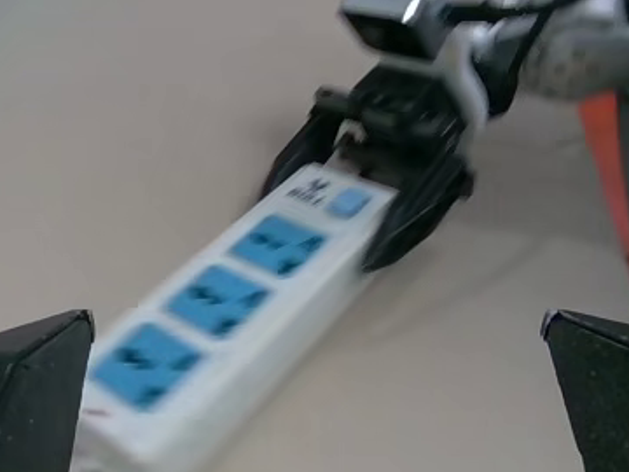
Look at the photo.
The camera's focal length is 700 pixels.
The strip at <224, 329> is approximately 64 millimeters in width.
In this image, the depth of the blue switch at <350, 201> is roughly 324 millimeters.
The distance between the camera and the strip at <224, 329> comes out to 274 millimeters.
